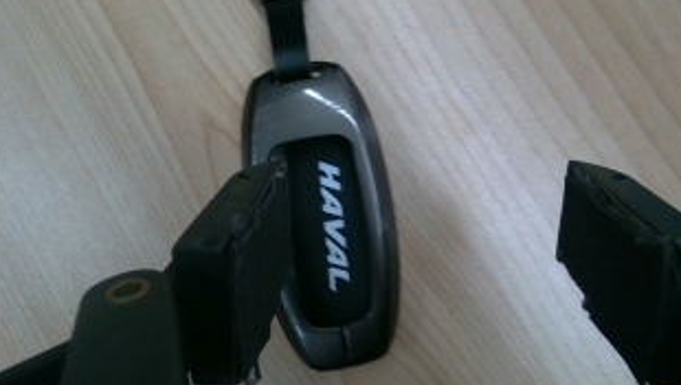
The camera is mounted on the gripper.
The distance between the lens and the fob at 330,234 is 14 cm.
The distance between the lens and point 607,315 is 8 cm.
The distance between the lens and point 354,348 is 14 cm.
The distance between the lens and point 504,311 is 15 cm.
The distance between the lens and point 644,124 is 15 cm.
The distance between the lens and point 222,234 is 7 cm.
